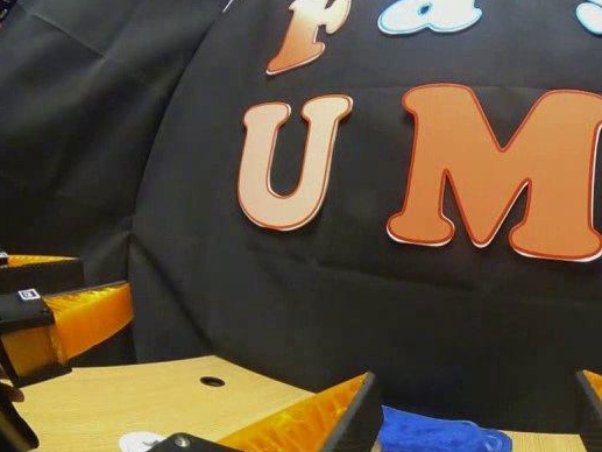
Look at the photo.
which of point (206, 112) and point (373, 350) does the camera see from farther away Point (206, 112)
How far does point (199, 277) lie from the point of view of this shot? 0.845 m
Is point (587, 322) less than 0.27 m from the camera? No
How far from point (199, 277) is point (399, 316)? 0.487 m
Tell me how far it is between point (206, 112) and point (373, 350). 0.778 m
